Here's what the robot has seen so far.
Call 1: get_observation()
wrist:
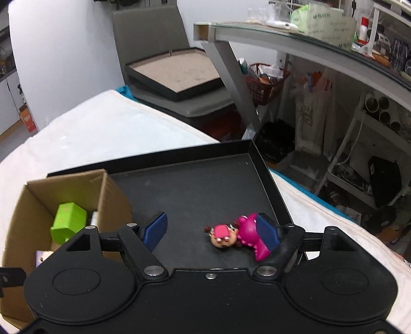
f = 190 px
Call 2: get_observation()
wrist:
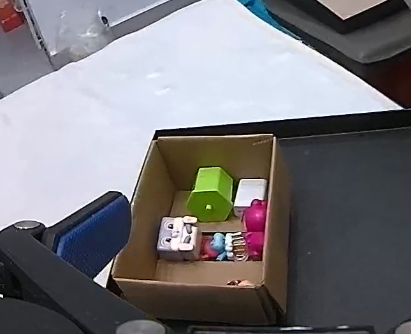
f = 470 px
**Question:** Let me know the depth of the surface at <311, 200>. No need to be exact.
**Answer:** 59 cm.

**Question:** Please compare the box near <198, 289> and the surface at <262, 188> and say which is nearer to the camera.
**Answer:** The box near <198, 289>.

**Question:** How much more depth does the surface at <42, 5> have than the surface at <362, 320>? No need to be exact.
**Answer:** 126 cm.

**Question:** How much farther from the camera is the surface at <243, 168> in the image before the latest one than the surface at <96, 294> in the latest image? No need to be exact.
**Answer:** 26 cm.

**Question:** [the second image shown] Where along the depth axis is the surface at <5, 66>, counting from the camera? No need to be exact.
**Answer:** 206 cm.

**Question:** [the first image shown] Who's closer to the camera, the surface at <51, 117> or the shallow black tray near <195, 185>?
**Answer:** The shallow black tray near <195, 185>.

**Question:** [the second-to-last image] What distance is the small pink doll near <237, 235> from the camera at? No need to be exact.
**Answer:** 22 cm.

